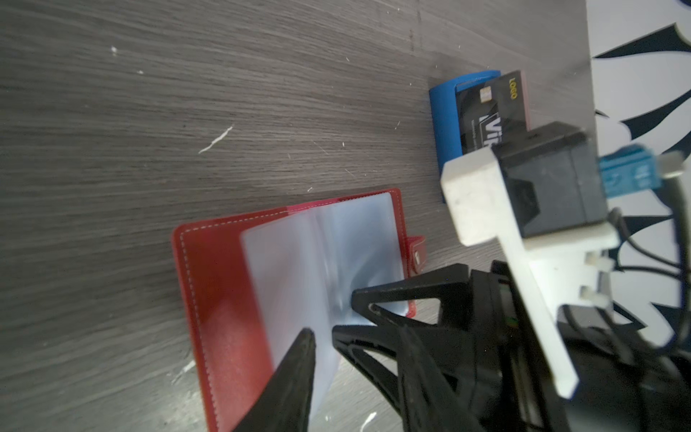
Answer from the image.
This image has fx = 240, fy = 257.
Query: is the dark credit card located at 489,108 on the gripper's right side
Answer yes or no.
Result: yes
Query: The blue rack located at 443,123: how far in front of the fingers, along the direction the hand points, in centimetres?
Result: 17.1 centimetres
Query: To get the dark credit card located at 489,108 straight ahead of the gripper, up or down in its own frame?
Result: up
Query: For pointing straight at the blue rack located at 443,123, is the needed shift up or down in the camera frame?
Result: up
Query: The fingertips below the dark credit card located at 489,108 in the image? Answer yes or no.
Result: yes
